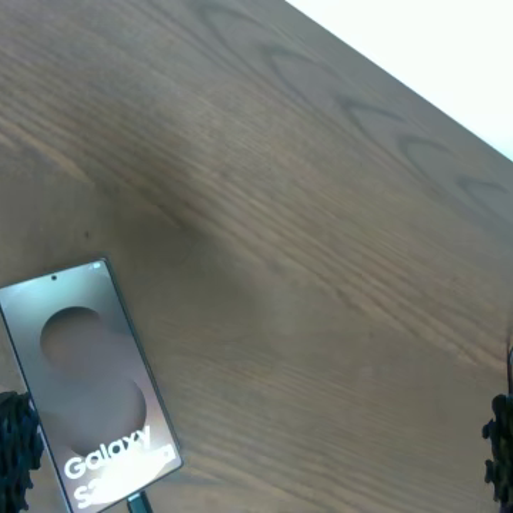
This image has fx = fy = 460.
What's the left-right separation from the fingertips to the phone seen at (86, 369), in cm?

12.8 cm left

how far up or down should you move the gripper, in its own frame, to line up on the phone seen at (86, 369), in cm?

13.6 cm down

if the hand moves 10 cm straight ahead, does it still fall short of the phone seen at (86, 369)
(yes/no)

yes

